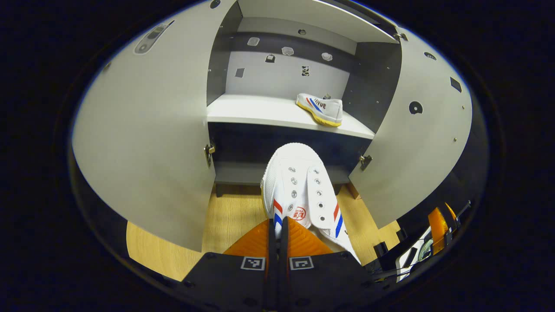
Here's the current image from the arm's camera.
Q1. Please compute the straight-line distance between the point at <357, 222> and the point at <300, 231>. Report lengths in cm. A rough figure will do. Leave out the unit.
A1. 31

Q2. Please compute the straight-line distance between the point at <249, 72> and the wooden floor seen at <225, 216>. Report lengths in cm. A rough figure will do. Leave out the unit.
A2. 46

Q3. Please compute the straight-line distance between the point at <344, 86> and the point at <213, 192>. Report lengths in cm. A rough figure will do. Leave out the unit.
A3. 58

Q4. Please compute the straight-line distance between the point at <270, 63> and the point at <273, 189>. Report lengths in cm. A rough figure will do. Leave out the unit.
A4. 41

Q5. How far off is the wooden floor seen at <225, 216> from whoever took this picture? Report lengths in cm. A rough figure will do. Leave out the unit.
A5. 27

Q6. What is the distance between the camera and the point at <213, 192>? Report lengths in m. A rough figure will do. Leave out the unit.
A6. 0.32

